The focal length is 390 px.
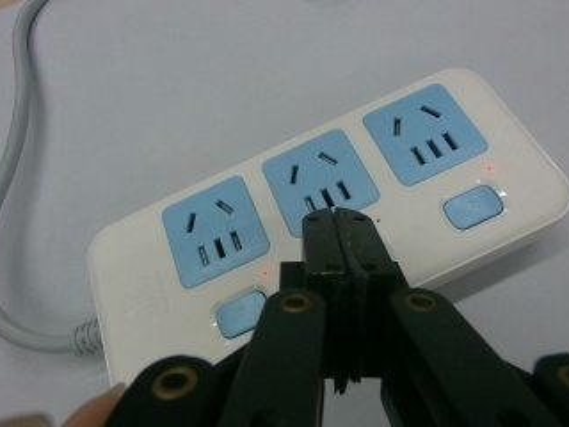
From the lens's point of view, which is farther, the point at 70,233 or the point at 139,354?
the point at 70,233

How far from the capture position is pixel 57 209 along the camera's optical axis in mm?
198

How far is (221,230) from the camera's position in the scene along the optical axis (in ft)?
0.46

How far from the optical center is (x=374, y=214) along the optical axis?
13.1 cm

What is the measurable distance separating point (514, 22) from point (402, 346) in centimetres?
19.3

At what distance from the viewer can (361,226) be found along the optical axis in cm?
9.7

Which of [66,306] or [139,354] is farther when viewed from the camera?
[66,306]

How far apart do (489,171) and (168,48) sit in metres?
0.19

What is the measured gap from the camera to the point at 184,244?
0.14 metres

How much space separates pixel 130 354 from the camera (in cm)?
13.2

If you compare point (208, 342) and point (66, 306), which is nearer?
point (208, 342)

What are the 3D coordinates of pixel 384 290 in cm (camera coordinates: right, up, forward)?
(2.0, -1.6, 7.7)

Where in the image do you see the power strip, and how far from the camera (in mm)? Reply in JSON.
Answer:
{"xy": [294, 187], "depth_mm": 141}

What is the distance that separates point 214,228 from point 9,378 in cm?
11.5

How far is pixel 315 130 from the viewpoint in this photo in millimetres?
150

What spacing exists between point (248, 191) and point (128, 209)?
7.6 centimetres

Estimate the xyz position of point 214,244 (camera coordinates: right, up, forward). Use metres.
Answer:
(-0.025, -0.011, 0.140)

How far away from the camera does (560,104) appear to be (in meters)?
0.16
